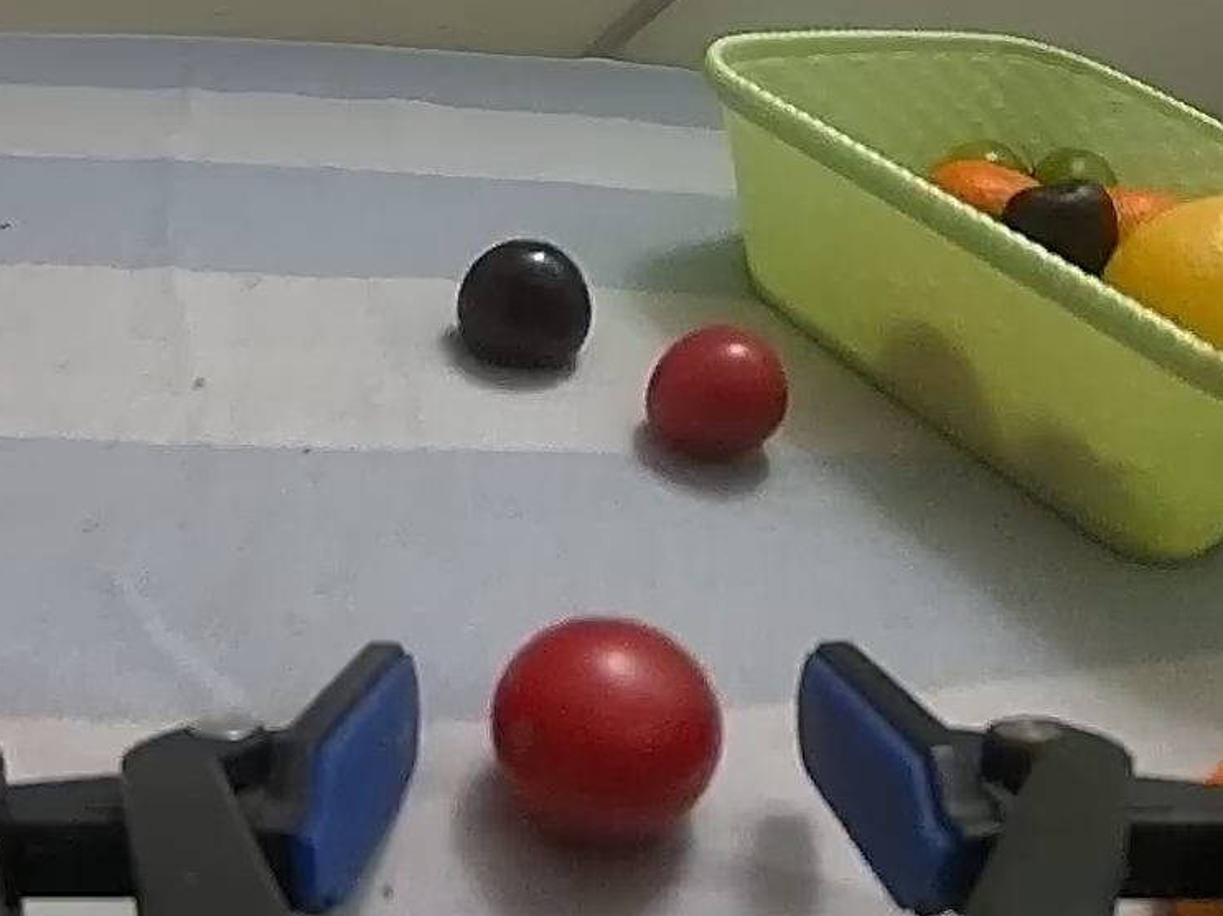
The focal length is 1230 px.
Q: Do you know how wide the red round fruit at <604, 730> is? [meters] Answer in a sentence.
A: The real-world width of the red round fruit at <604, 730> is close to 0.029 m.
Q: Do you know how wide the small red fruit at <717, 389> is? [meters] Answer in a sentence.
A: The real-world width of the small red fruit at <717, 389> is close to 0.027 m.
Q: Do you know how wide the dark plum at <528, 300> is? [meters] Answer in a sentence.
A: The real-world width of the dark plum at <528, 300> is close to 0.028 m.
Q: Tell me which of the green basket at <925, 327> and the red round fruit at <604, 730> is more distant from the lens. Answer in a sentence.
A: Comparing the red round fruit at <604, 730> and the green basket at <925, 327>, the more distant object is the green basket.
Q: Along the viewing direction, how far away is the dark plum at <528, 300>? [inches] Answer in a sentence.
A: From the viewpoint of this photo, the dark plum at <528, 300> is 9.5 in away.
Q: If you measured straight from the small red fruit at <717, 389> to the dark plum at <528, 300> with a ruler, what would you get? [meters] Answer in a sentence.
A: The straight-line distance between the small red fruit at <717, 389> and the dark plum at <528, 300> is 0.043 m.
